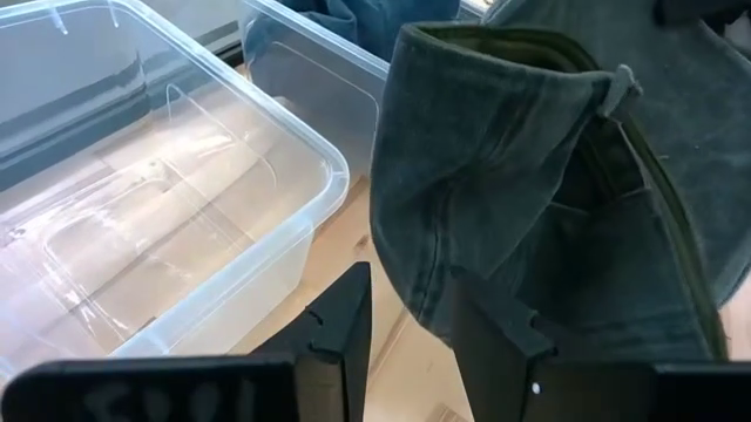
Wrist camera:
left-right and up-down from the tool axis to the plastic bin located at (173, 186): left: 21.0 cm, down: 4.4 cm
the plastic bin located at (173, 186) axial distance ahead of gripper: 25.6 cm
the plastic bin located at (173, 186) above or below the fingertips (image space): above
